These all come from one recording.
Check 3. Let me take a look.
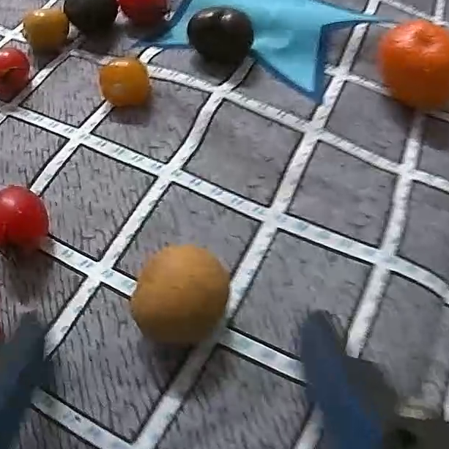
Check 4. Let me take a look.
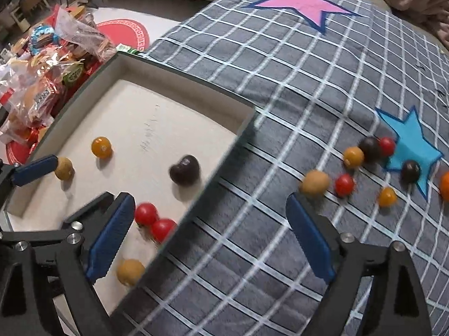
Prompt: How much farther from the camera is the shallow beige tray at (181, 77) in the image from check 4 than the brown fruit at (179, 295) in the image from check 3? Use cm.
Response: 11 cm

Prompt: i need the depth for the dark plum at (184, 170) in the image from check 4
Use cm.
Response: 17 cm

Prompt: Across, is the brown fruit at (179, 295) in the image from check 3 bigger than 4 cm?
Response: no

